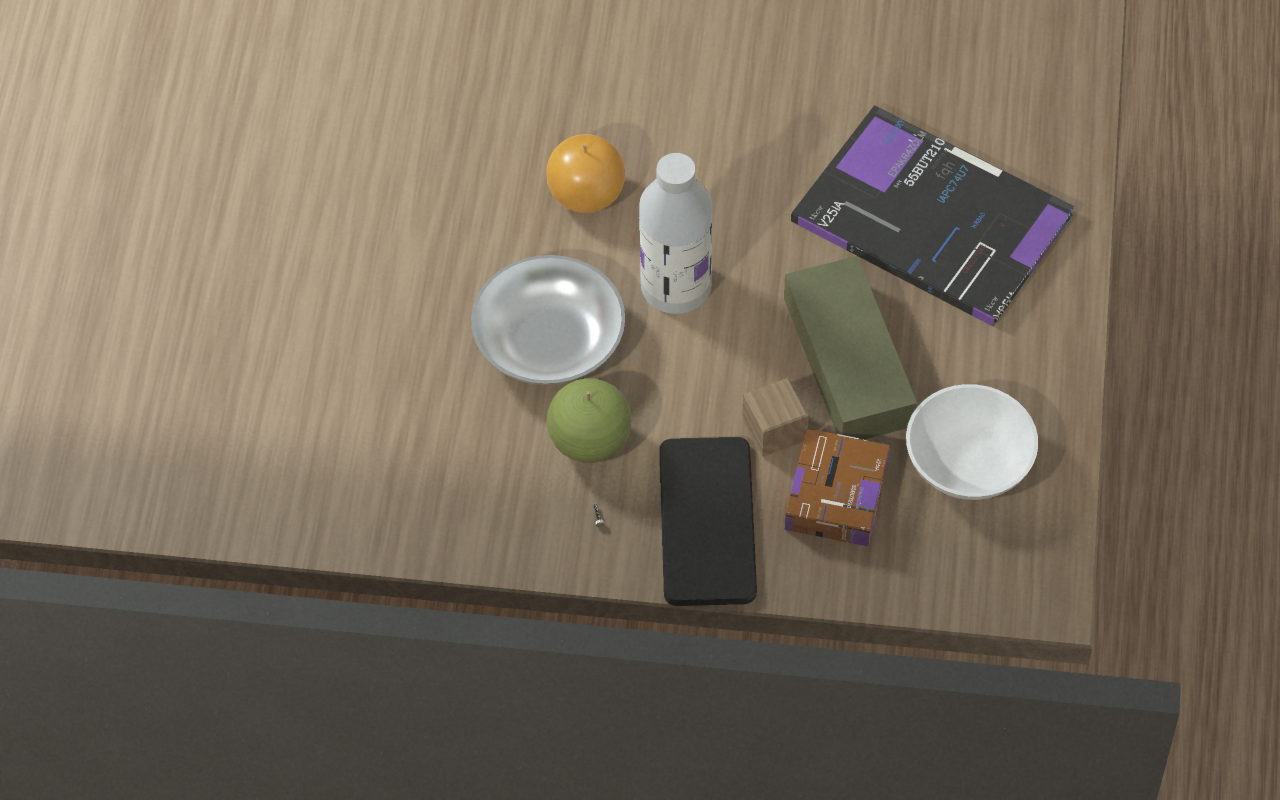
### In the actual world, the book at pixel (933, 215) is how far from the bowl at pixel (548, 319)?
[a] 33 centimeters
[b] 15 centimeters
a

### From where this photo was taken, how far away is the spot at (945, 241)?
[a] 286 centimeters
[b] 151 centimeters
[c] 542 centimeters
a

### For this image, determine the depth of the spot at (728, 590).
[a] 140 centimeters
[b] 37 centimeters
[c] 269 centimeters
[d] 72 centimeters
c

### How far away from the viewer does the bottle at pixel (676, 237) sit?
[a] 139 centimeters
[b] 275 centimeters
b

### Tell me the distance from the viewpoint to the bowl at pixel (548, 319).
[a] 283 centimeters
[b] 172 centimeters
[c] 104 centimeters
a

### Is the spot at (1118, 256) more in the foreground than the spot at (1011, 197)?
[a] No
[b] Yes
a

